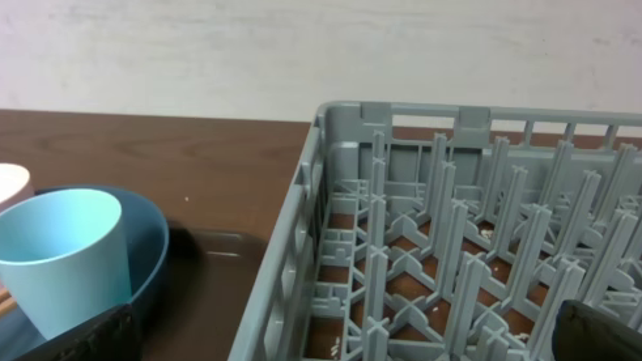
From the camera's view, which side of the light blue cup, left or right, is farther from the gripper?

left

If the camera pans right, does the light blue cup leave the frame later or earlier than whatever is at the centre right now?

earlier

